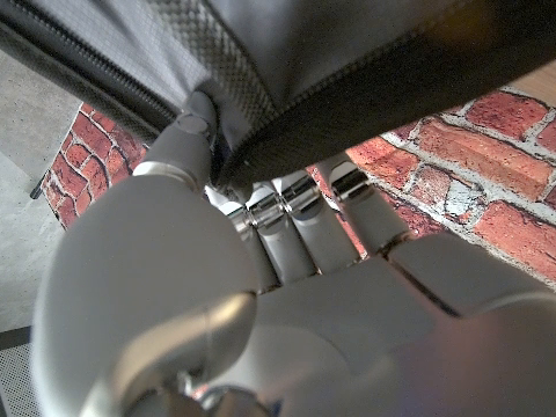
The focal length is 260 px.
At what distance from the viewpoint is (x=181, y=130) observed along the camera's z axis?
90mm

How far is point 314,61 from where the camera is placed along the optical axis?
0.092 metres

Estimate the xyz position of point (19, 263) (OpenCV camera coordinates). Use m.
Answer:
(-0.983, 0.193, 0.940)

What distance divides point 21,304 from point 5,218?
455 millimetres

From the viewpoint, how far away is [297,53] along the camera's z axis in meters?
0.092

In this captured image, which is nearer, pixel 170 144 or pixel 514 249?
pixel 170 144

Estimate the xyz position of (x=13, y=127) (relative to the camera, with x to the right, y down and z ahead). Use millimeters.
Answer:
(-741, -206, 701)

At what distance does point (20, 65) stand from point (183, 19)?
87.6cm

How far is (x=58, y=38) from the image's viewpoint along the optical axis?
10.4cm

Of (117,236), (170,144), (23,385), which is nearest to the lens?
(117,236)

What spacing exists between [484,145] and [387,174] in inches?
5.37

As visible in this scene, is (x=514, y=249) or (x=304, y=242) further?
(x=514, y=249)

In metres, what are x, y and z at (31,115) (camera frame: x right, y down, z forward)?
(-0.701, -0.243, 0.715)

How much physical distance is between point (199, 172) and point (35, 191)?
1.079m

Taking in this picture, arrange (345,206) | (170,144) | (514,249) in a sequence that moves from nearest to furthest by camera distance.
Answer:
(170,144)
(345,206)
(514,249)

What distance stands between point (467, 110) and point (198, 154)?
0.479 metres

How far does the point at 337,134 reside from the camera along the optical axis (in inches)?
3.88

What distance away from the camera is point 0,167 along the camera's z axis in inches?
28.76

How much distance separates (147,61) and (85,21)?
0.081ft

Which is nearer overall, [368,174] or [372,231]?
[372,231]

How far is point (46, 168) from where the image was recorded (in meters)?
0.819

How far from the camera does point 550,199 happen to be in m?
0.360

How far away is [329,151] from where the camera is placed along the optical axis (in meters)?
0.101
